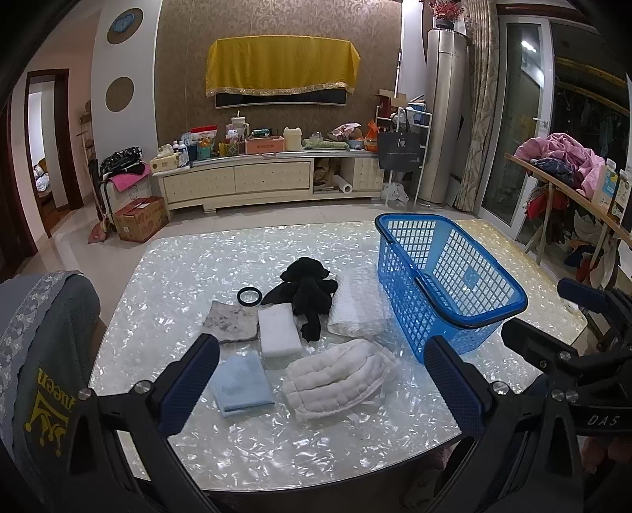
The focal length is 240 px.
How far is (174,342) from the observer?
13.02 inches

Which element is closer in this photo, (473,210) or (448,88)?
(448,88)

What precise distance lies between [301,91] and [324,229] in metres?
1.527

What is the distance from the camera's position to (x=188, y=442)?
0.210 meters

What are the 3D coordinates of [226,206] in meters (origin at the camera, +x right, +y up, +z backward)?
(-0.676, 0.417, -1.650)

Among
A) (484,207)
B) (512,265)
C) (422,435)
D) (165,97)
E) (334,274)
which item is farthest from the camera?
(484,207)

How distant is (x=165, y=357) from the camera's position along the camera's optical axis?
0.304 meters

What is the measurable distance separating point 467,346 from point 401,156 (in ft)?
5.408

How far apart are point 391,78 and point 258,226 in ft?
5.649

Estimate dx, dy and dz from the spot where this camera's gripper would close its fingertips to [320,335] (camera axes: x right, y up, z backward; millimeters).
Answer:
(3, -78, -239)

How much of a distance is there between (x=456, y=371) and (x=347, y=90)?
2.083m

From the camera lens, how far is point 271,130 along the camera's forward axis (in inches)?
66.16

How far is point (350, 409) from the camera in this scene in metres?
0.271

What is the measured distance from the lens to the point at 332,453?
22.3cm

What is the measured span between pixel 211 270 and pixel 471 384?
50.6 centimetres

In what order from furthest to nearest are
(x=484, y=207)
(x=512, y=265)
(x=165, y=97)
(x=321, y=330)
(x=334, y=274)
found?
1. (x=484, y=207)
2. (x=165, y=97)
3. (x=512, y=265)
4. (x=334, y=274)
5. (x=321, y=330)

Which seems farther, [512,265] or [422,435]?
[512,265]

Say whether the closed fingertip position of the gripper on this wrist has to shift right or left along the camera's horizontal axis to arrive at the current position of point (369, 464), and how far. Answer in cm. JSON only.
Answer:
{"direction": "right", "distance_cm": 6.0}

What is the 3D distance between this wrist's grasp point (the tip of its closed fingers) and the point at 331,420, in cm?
20.8

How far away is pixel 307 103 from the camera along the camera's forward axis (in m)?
1.597

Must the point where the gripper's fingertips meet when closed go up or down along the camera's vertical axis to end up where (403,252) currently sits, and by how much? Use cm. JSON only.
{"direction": "up", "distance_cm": 5.1}

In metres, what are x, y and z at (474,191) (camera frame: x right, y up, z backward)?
(1.470, 0.683, -1.869)

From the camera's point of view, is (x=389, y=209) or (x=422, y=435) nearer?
(x=422, y=435)

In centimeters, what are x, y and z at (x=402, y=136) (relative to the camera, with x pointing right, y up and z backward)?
(61.6, 94.2, -153.4)

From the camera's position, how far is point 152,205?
4.387 ft

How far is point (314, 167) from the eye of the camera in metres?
1.818

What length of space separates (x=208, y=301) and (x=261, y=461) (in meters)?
0.295
